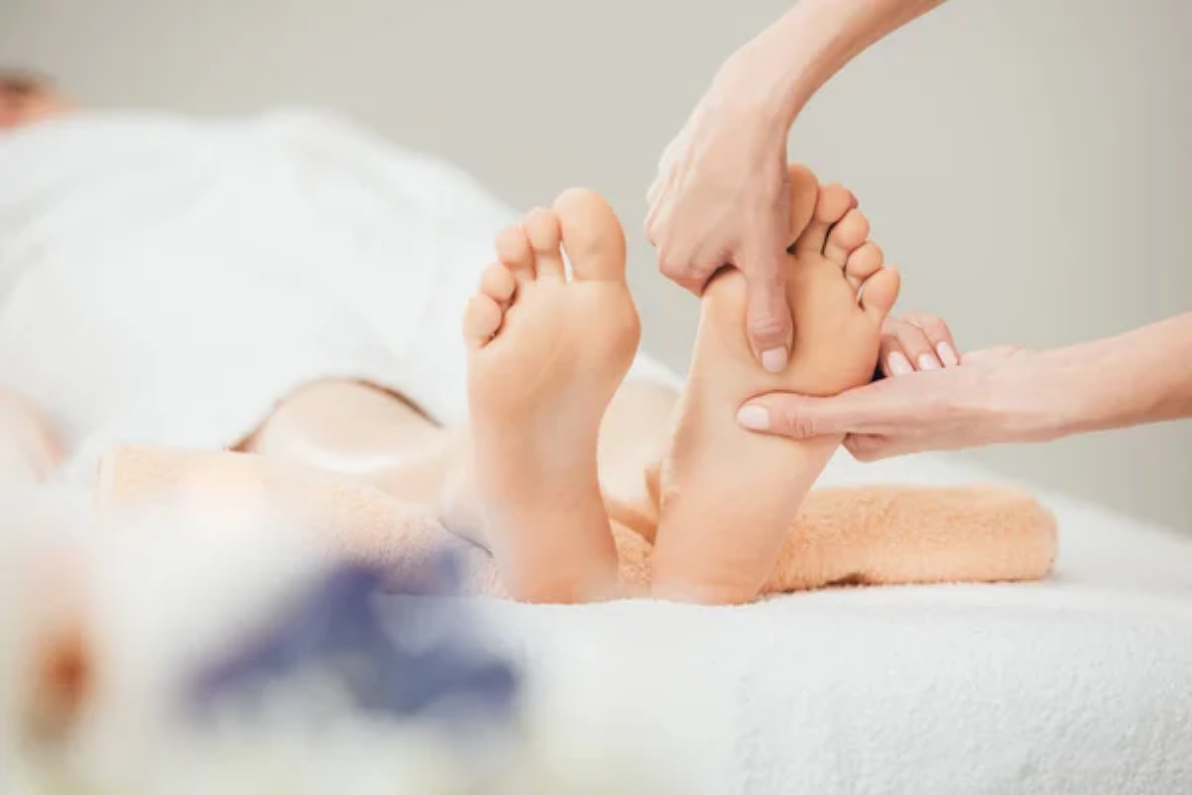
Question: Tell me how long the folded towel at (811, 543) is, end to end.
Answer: 0.540 metres

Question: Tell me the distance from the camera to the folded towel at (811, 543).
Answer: 1.111 metres

